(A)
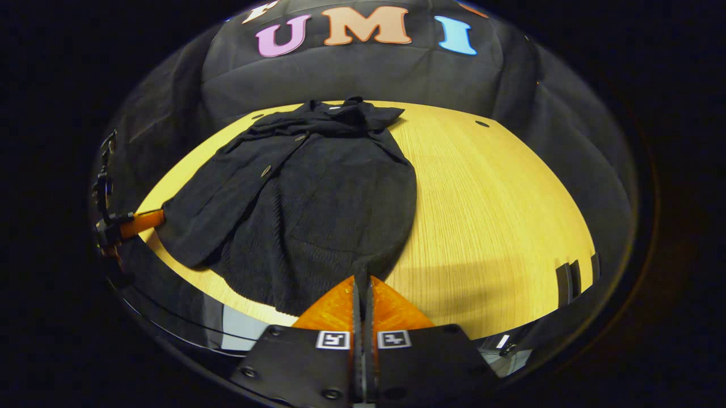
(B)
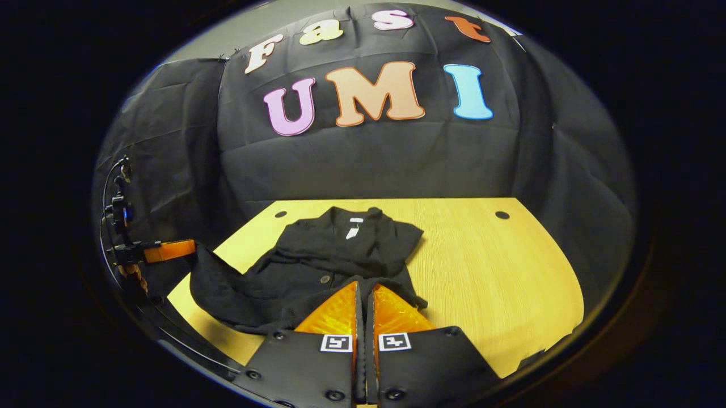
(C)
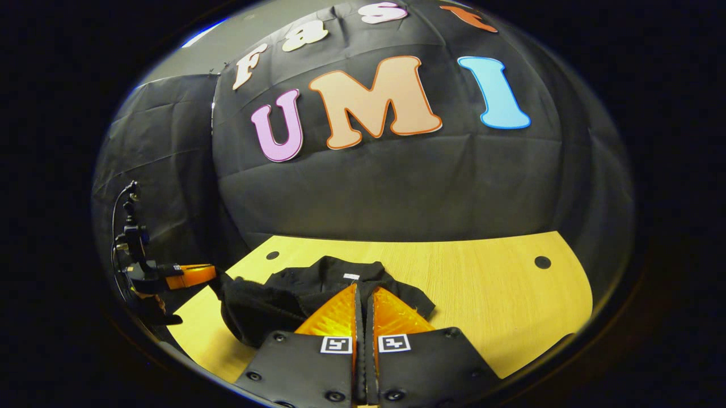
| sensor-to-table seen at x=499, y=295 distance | 28.6 cm |
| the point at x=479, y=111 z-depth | 35.4 cm |
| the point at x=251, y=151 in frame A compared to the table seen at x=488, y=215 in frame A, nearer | The table seen at x=488, y=215 in frame A |
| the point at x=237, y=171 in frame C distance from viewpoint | 76.6 cm |
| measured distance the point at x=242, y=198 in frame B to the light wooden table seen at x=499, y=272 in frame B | 130.2 cm |
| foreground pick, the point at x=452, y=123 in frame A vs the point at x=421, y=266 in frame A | The point at x=421, y=266 in frame A |
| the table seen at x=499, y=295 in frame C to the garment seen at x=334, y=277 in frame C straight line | 40.6 cm |
